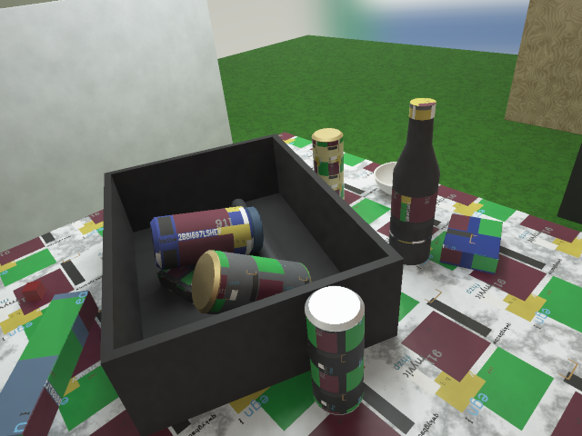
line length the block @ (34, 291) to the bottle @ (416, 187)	556 mm.
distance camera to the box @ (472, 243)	567 mm.
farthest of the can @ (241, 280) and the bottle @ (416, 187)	The bottle.
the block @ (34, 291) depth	582 mm.
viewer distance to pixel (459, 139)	2697 mm.
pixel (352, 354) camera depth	355 mm.
